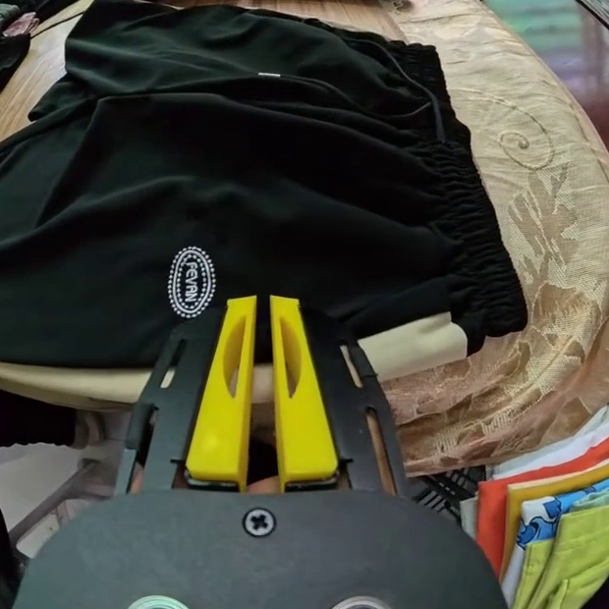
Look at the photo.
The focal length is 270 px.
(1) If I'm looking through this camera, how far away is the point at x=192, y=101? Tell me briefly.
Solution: The point at x=192, y=101 is at a depth of 8.2 inches.
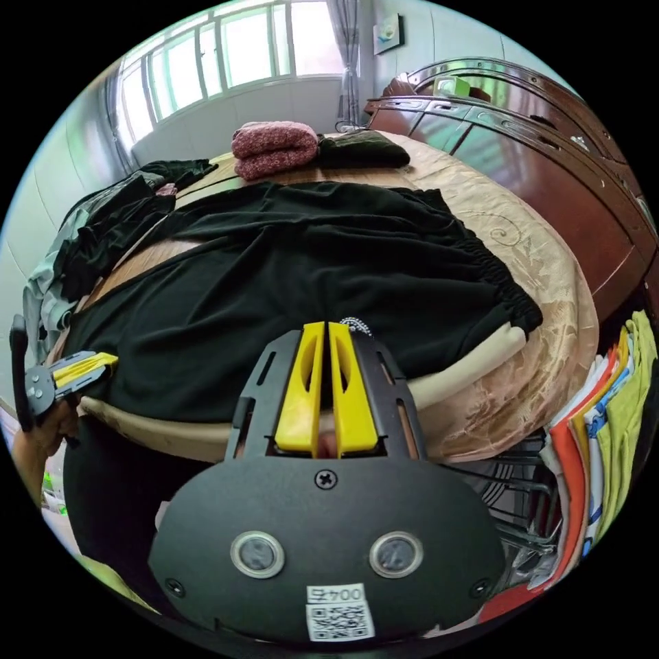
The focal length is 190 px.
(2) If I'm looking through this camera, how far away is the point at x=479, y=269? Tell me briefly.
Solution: The point at x=479, y=269 is at a depth of 8.4 inches.
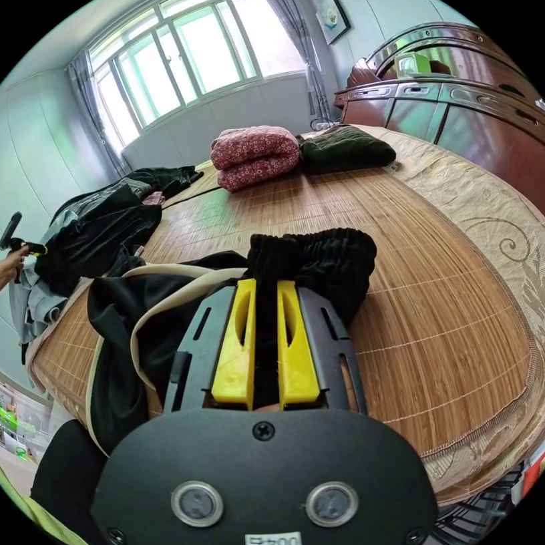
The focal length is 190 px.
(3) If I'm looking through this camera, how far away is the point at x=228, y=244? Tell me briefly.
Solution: The point at x=228, y=244 is at a depth of 15.6 inches.
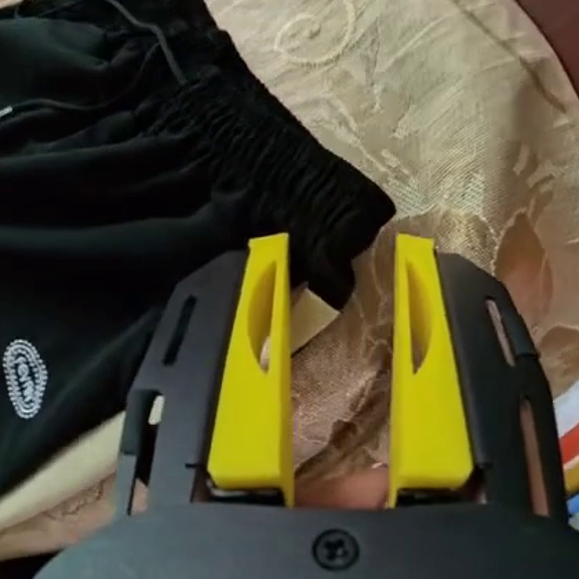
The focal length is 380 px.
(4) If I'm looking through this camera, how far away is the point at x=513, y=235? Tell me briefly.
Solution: The point at x=513, y=235 is at a depth of 8.1 inches.
